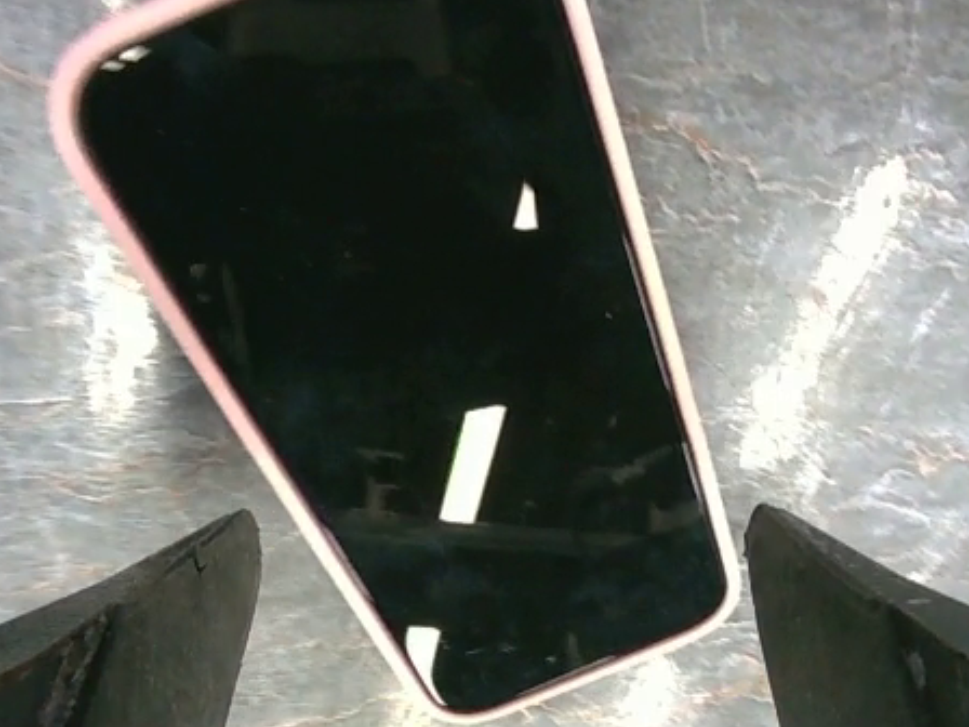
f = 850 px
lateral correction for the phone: Left
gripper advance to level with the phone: 24 millimeters
